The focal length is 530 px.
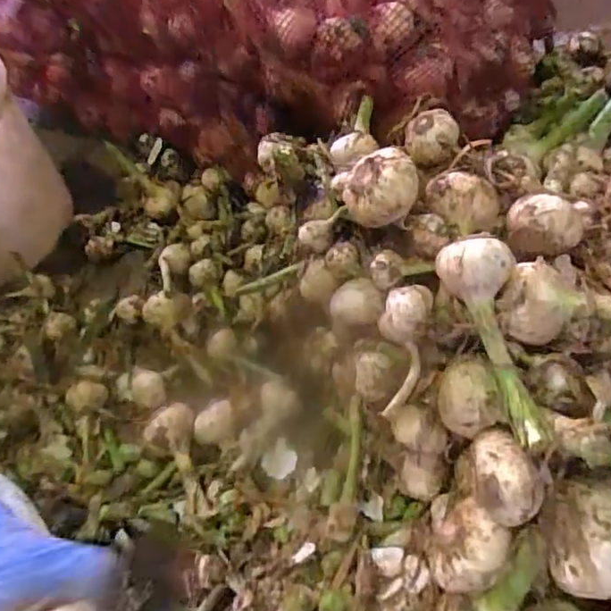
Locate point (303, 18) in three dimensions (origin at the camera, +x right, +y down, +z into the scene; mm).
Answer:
(0, -282, 488)

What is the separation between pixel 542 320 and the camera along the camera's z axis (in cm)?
35.1

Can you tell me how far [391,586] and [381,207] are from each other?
302mm

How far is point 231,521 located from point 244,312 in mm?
216

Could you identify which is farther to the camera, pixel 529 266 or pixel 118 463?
pixel 118 463

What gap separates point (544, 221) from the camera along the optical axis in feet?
1.213

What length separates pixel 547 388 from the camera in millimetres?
367

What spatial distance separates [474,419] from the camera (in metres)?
0.387

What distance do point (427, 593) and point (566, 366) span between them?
220 millimetres

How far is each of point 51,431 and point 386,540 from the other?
1.164 feet

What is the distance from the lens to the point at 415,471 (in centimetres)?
47.2

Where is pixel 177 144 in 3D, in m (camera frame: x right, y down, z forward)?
(-0.178, -0.234, 0.746)

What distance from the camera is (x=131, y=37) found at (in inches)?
25.38

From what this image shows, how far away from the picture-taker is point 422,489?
0.471 meters

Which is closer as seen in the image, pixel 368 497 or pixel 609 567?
pixel 609 567

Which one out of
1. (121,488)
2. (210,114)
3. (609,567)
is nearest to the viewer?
(609,567)

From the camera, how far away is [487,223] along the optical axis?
0.403 m

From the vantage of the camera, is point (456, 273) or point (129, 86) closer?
point (456, 273)

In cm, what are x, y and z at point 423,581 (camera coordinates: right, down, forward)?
(9.9, 21.9, 44.4)

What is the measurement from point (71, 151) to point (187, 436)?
57.0 centimetres

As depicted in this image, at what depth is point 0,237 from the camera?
664mm

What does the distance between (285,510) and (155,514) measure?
0.408 feet

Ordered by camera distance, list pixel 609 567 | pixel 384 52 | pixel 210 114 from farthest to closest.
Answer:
pixel 210 114 > pixel 384 52 > pixel 609 567
